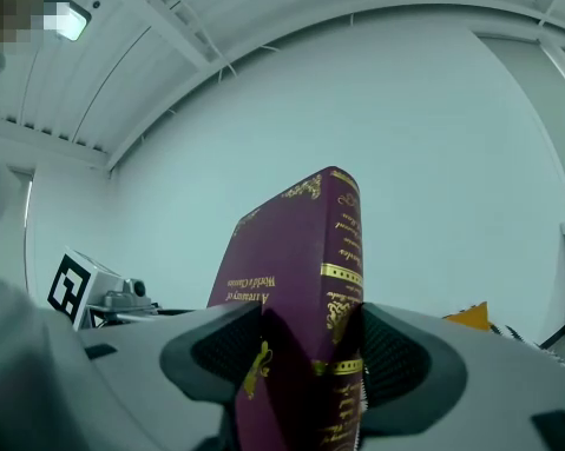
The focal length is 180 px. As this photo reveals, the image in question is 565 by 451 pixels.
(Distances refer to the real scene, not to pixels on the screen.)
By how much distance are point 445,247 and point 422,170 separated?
0.395m

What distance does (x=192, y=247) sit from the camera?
123.9 centimetres

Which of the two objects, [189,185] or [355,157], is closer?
[355,157]

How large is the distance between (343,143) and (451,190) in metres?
0.601

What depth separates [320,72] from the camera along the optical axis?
0.914 metres

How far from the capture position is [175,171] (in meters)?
1.386

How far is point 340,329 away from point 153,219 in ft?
6.049

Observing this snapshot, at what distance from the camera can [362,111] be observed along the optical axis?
2.631ft

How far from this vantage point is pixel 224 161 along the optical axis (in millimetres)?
1156

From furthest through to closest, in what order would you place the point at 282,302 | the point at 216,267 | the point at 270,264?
the point at 216,267, the point at 270,264, the point at 282,302

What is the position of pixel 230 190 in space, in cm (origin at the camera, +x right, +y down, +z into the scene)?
(-33.3, -22.2, 111.8)

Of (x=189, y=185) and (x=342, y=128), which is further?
(x=189, y=185)

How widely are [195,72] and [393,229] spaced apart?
1.839 meters

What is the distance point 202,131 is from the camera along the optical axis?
128.8cm

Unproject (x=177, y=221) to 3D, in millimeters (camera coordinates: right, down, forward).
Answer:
(-822, -23, 1327)

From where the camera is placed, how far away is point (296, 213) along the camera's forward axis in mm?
131

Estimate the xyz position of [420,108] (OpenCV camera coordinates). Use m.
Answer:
(0.723, -0.639, 0.668)

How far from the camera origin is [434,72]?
613 millimetres

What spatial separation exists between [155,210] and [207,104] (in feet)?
3.368

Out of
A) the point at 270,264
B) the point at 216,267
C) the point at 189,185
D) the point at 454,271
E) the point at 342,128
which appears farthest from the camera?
the point at 189,185

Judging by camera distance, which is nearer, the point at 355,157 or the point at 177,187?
the point at 355,157

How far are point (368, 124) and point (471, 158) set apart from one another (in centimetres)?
58.2

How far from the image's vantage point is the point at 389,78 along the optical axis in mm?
734
